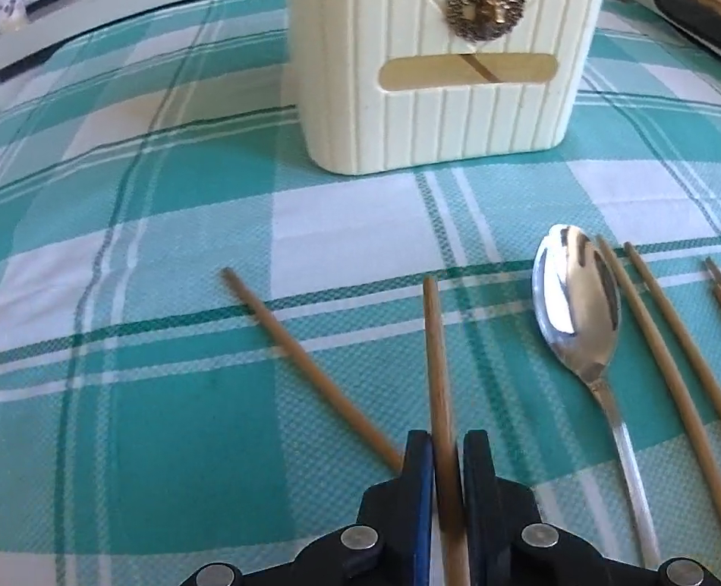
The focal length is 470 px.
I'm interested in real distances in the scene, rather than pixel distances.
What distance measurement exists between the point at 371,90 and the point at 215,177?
104 mm

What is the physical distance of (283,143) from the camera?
27.5cm

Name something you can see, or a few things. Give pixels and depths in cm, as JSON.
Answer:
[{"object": "tablecloth", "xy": [144, 204], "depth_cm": 24.7}, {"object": "cream utensil holder", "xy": [448, 52], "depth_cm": 19.9}, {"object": "spoon", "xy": [580, 295], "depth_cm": 17.0}]

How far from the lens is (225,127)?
0.960ft

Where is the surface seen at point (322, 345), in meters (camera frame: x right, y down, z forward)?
(-0.015, 0.020, 0.183)

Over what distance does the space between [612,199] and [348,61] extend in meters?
0.161

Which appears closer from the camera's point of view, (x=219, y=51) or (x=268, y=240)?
(x=268, y=240)

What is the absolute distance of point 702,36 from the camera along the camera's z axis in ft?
1.363

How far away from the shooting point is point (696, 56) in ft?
1.369

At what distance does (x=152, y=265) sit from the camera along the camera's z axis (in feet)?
0.707

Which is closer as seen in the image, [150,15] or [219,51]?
[219,51]

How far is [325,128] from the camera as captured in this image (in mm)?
230

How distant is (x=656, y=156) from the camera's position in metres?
0.264

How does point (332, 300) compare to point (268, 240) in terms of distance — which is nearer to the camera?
point (332, 300)

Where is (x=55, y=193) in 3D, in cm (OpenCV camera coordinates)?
(-21.2, -7.0, 26.7)

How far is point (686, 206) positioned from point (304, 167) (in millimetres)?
229

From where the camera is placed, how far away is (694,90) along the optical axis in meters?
0.345
